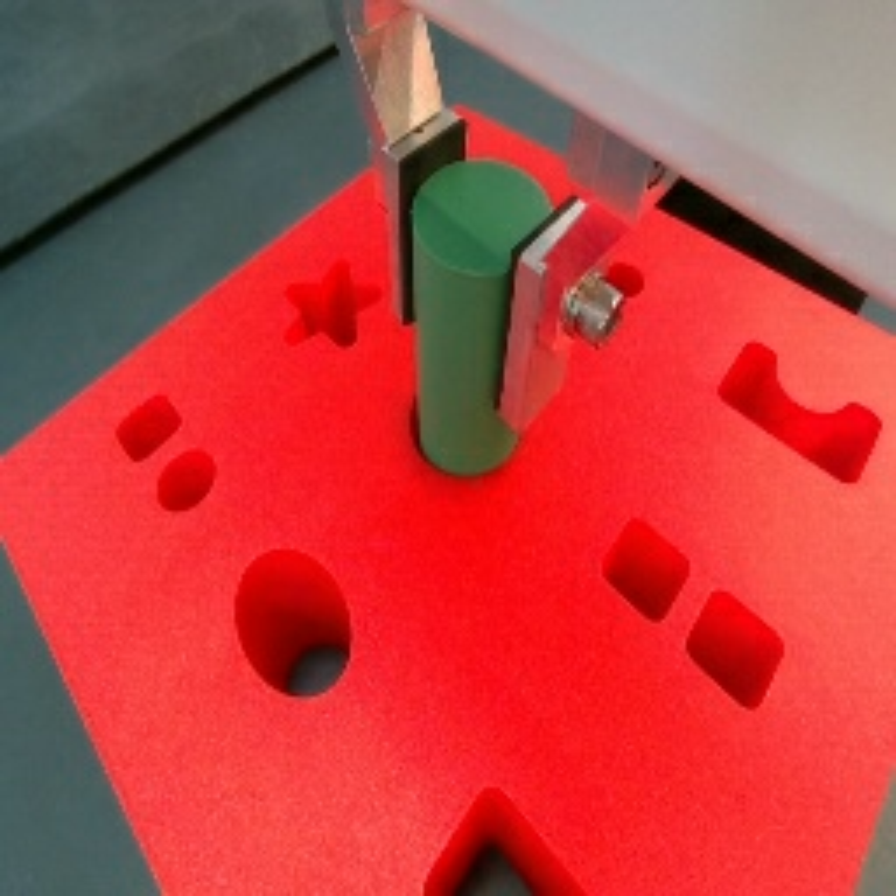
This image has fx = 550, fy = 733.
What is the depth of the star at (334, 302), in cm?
21.6
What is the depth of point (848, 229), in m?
0.062
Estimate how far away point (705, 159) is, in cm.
7.0
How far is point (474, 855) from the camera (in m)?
0.147
